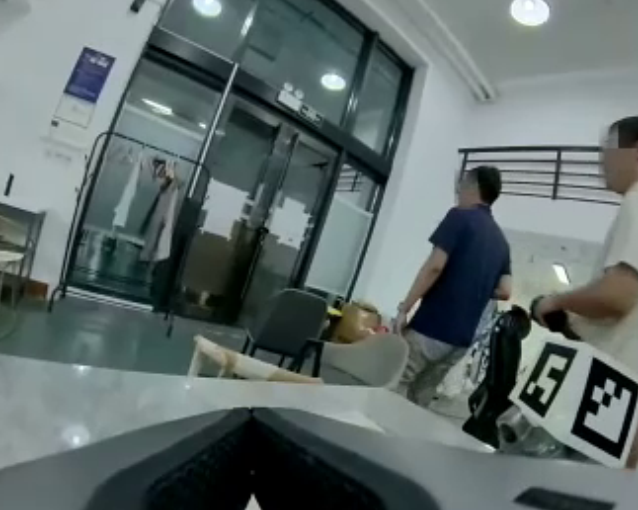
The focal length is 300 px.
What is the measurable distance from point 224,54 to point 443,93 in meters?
3.453

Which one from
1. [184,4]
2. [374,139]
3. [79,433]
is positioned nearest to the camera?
[79,433]

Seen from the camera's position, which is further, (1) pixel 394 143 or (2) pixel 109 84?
(1) pixel 394 143

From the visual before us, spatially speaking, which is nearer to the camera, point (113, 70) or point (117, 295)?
point (113, 70)

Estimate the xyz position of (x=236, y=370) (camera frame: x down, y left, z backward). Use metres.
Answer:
(0.306, 0.209, -0.727)

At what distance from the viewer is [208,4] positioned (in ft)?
8.190

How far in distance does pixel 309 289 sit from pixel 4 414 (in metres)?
3.715

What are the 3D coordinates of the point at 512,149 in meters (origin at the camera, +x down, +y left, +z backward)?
(-1.570, -2.971, -4.224)

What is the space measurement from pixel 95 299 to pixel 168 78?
2.290 meters

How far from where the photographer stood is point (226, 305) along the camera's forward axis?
10.351ft

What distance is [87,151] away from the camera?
185.9 cm

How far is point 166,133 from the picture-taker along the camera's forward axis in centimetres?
248.6

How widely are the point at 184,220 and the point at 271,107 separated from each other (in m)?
1.563

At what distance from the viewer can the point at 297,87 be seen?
3.329m

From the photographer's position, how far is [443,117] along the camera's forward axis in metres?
4.508

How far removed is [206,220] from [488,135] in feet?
15.087

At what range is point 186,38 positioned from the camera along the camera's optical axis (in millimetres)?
2410

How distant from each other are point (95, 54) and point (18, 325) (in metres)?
2.216

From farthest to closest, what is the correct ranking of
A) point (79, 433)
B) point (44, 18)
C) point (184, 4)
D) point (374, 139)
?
point (374, 139) → point (184, 4) → point (44, 18) → point (79, 433)

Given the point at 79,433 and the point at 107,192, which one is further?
the point at 107,192

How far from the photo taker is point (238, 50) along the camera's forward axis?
9.106 feet

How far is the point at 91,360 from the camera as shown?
55.39 inches

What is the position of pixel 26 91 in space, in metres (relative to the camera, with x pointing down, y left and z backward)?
(-1.339, 2.179, -1.452)
